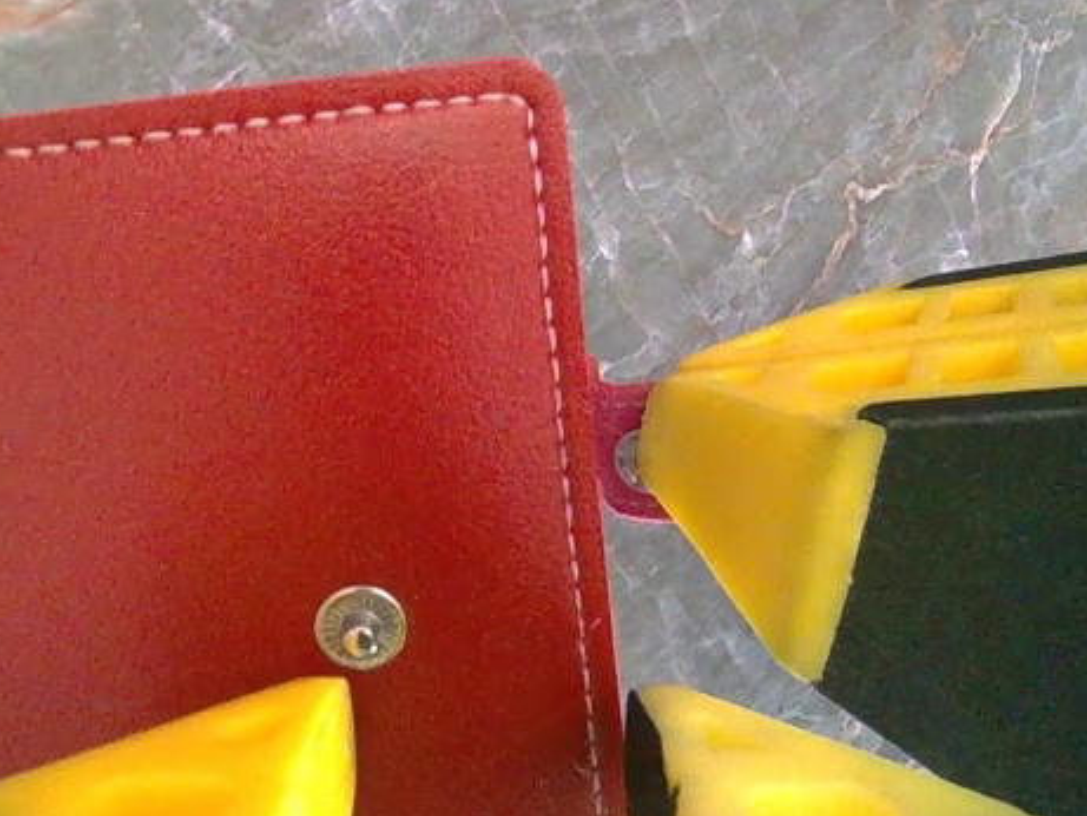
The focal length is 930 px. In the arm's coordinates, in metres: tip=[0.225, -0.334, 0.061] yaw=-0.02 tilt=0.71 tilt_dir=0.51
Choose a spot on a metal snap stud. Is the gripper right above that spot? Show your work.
Metal snap stud: pixel (361, 630)
Spot straight below the gripper: (465, 720)
Offset right in the image ≈ -0.009 m
Offset up in the image ≈ 0.011 m
Image right, in the arm's axes = (cos(yaw), sin(yaw)) = (cos(-0.02), sin(-0.02)) = (1.000, -0.020)
Image up, in the arm's axes = (-sin(yaw), cos(yaw)) = (0.020, 1.000)
Move = offset right × image right + offset up × image up = -0.009 × (1.000, -0.020) + 0.011 × (0.020, 1.000) = (-0.009, 0.011) m
Target = tip + move = (0.225, -0.334) + (-0.009, 0.011) = (0.216, -0.323) m
Distance to move = √((-0.009)² + 0.011²) = 0.014 m
Lined up (within 0.02 m)? 0.014 < 0.02, so yes
